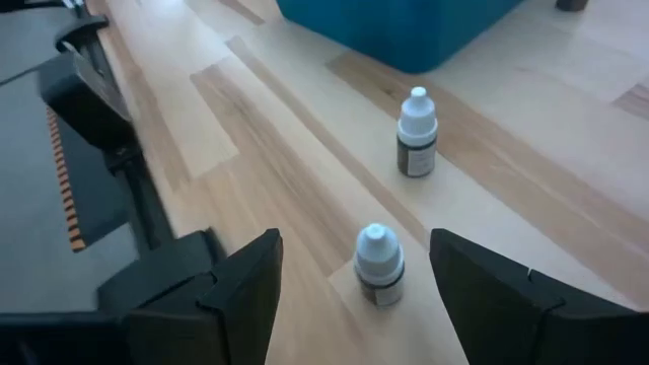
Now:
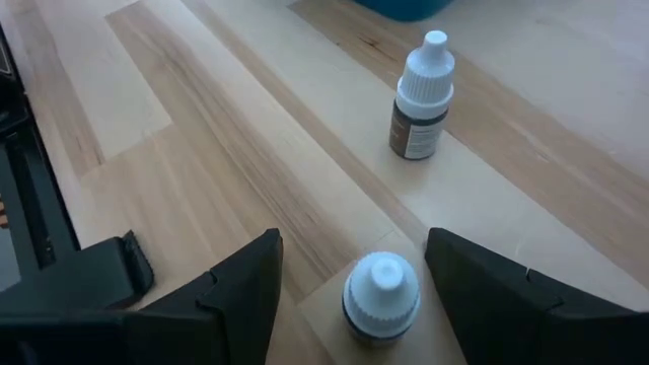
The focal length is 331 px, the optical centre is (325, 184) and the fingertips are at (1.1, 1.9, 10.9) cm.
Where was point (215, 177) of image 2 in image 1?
[268, 190]
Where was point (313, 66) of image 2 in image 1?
[342, 109]
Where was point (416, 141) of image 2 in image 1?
[414, 162]
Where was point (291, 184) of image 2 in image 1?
[323, 194]
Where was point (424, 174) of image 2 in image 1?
[423, 188]
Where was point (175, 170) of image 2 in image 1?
[241, 186]
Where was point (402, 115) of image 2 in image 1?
[401, 143]
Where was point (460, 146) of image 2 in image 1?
[451, 166]
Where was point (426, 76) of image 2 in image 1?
[414, 116]
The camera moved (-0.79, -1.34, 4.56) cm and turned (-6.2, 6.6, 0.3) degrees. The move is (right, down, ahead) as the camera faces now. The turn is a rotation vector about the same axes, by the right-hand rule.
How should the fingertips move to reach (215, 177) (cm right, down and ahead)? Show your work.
In image 1: (268, 190)
Lens distortion: small
With the camera's turn undone = (268, 190) rotated by (6.2, -6.6, -0.3) degrees = (227, 154)
Disparity in y = 154 - 177 = -23 px
Pixels from centre = 154 - 184 = -30 px
Depth = (focal length × move down - pixels from centre × move ahead) / disparity = (331 × (-1.34) - (-30) × 4.56) / (-23) = (-443.54 - (-136.8)) / (-23) = -306.74 / (-23) = 13.3 cm
Right of the camera = (x - centre x) × depth / focal length = (215 - 325) × 13.3 / 331 = -4.4 cm
Down from the camera = (y - centre y) × depth / focal length = (177 - 184) × 13.3 / 331 = -0.3 cm
Offset = (right, down, depth) - fingertips = (-4.4, -0.3, 13.3) - (1.1, 1.9, 10.9) = (-5.5, -2.2, 2.4) cm
Would the fingertips close on that exact spot? no
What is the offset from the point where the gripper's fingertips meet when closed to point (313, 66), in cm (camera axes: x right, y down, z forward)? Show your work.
In image 1: (342, 109)
Lens distortion: small
With the camera's turn undone = (342, 109) rotated by (6.2, -6.6, -0.3) degrees = (303, 70)
Disparity in x = 303 - 313 = -10 px
Pixels from centre = 303 - 325 = -22 px
Depth = (focal length × move right - pixels from centre × move ahead) / disparity = (331 × (-0.79) - (-22) × 4.56) / (-10) = (-261.49 - (-100.32)) / (-10) = -161.17 / (-10) = 16.1 cm
Right of the camera = (x - centre x) × depth / focal length = (313 - 325) × 16.1 / 331 = -0.6 cm
Down from the camera = (y - centre y) × depth / focal length = (66 - 184) × 16.1 / 331 = -5.7 cm
Offset = (right, down, depth) - fingertips = (-0.6, -5.7, 16.1) - (1.1, 1.9, 10.9) = (-1.7, -7.6, 5.2) cm
Would the fingertips close on that exact spot? no
